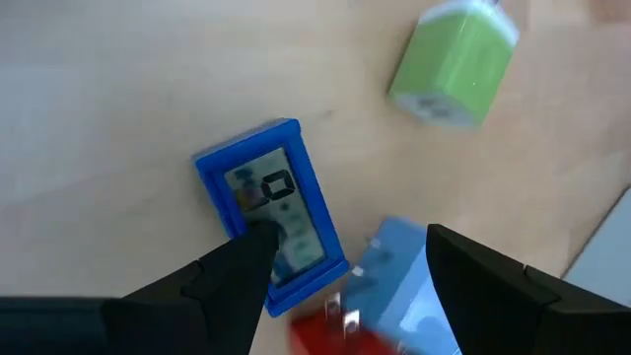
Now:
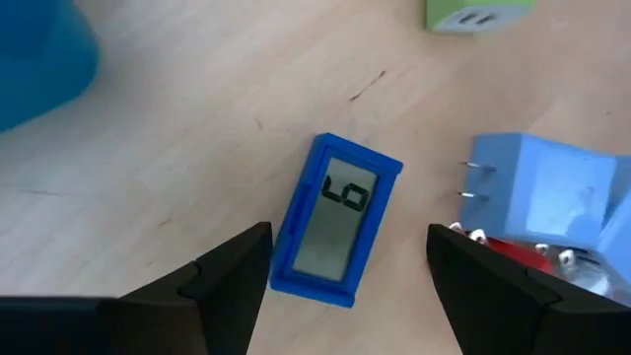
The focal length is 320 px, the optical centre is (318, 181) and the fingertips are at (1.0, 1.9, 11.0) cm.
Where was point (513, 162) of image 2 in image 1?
[410, 256]
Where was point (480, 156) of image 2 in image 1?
[384, 238]
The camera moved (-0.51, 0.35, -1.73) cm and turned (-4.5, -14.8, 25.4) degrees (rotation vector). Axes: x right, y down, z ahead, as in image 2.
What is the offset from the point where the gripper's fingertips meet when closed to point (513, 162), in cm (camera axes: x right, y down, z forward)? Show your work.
Same point in image 1: (410, 256)
Lens distortion: small, but the parallax is too slight for a reliable depth
Estimated depth ~ 13.3 cm
Right of the camera = (x - centre x) * depth / focal length = (513 - 318) * 13.3 / 320 = 8.1 cm
Down from the camera = (y - centre y) * depth / focal length = (162 - 181) * 13.3 / 320 = -0.8 cm
Offset = (right, down, depth) - fingertips = (8.1, -0.8, 13.3) - (1.0, 1.9, 11.0) = (7.1, -2.7, 2.3) cm
Is that point where the fingertips would close? no
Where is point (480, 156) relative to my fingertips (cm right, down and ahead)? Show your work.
Same point in image 1: (384, 238)
Lens distortion: small, but the parallax is too slight for a reliable depth
Estimated depth ~ 14.9 cm
Right of the camera = (x - centre x) * depth / focal length = (480 - 318) * 14.9 / 320 = 7.5 cm
Down from the camera = (y - centre y) * depth / focal length = (156 - 181) * 14.9 / 320 = -1.2 cm
Offset = (right, down, depth) - fingertips = (7.5, -1.2, 14.9) - (1.0, 1.9, 11.0) = (6.5, -3.1, 3.9) cm
Is that point where the fingertips would close? no
